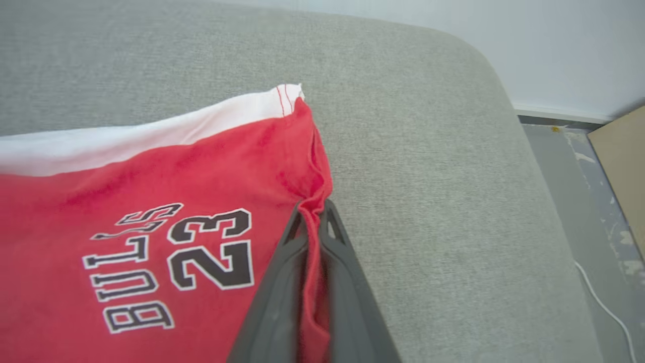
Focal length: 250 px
Prompt: Give the depth of the shorts @ column 151, row 191 relative to the camera.
Response: 14.1 cm

Prompt: Which is further off, the grey floor @ column 594, row 212 or the spot at pixel column 335, row 34?
Response: the grey floor @ column 594, row 212

Prompt: Is the spot at pixel column 519, row 61 located more distant from the camera compared to the spot at pixel column 506, row 117?
Response: yep

